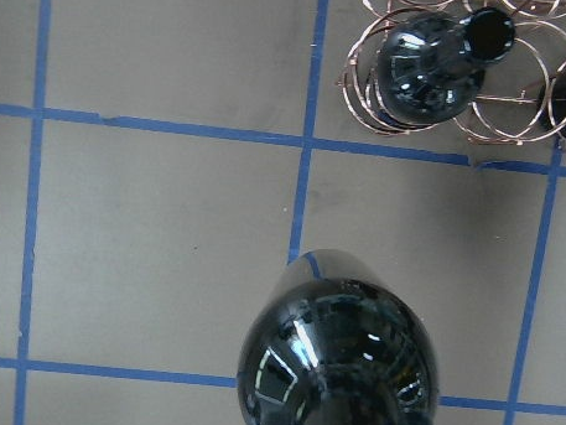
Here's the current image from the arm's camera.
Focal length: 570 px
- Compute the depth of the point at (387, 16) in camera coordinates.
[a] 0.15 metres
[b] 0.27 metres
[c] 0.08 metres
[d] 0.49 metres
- [d] 0.49 metres
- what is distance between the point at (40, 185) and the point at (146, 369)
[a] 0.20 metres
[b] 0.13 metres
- [a] 0.20 metres
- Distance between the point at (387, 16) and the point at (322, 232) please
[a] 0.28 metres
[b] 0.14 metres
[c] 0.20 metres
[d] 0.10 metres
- [c] 0.20 metres
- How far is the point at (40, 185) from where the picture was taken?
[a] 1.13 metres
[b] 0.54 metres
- [b] 0.54 metres
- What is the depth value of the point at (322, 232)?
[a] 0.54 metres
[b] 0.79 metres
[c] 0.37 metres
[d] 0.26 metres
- [a] 0.54 metres
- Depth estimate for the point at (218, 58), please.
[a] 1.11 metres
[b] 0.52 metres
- [b] 0.52 metres
